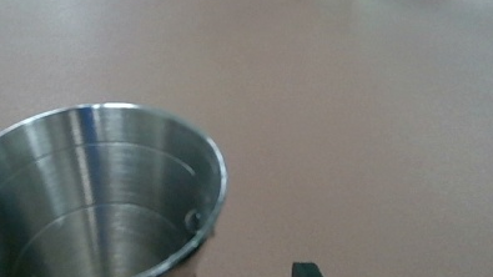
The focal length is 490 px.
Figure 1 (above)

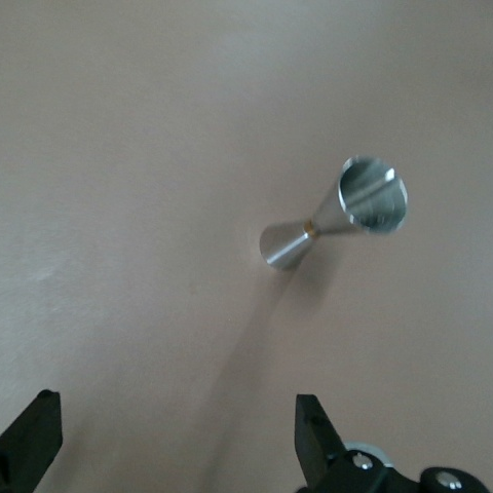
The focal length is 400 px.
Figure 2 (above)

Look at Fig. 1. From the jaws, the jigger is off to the left as seen in the photo.
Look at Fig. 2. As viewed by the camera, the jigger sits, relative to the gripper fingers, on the right.
